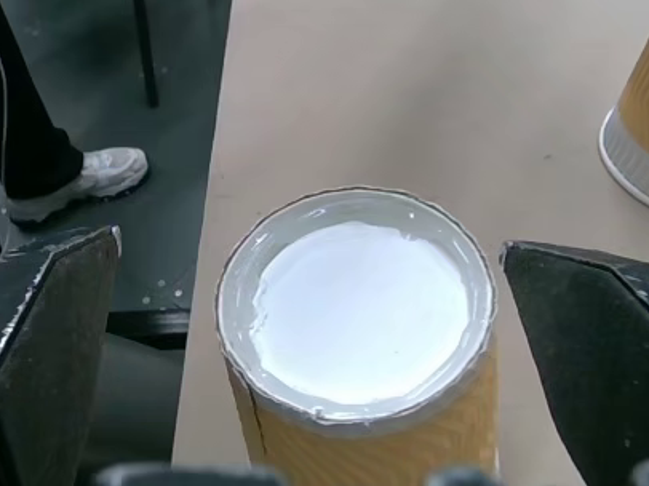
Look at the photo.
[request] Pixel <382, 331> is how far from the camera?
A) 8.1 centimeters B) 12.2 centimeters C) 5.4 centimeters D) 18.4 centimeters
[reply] B)
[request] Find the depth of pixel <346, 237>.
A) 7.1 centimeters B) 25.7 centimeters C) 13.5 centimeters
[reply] C)
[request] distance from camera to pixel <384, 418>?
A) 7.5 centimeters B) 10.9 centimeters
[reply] B)
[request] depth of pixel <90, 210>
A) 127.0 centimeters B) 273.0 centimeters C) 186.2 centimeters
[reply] A)
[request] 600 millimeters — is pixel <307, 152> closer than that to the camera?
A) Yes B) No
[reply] A)
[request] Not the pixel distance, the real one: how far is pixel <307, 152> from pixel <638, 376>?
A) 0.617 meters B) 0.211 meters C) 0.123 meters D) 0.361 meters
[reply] B)
